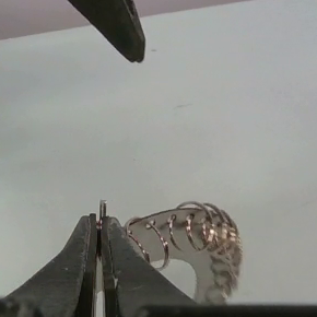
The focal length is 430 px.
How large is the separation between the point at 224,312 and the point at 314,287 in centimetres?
43.9

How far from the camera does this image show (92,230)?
0.125 metres

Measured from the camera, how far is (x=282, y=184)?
0.524 m

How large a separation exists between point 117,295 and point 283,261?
0.401 meters

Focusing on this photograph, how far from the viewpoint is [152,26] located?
0.743m

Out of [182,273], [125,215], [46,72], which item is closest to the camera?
[182,273]

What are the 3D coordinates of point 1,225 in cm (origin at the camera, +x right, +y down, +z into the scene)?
(-17.0, 7.3, 44.5)

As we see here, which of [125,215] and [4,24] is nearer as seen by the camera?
[125,215]

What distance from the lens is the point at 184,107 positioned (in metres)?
0.606

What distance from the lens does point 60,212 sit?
465 millimetres

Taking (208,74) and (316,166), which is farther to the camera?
(208,74)

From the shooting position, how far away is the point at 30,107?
22.86 inches

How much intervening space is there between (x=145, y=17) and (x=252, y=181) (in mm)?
388

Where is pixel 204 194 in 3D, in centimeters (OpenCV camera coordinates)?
(5.2, 4.1, 50.2)

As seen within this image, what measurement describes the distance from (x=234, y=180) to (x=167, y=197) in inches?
3.33

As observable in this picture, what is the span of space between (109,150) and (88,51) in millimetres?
220

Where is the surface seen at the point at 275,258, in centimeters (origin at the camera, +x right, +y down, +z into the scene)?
(11.9, 10.3, 45.2)

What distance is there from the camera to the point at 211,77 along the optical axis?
0.659 m

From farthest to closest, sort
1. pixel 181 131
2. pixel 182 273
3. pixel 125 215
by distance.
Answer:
pixel 181 131 > pixel 125 215 > pixel 182 273

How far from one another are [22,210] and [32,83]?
0.230 meters

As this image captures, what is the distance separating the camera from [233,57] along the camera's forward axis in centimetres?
69.7

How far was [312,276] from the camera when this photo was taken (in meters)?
0.440

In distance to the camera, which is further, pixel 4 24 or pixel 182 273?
pixel 4 24
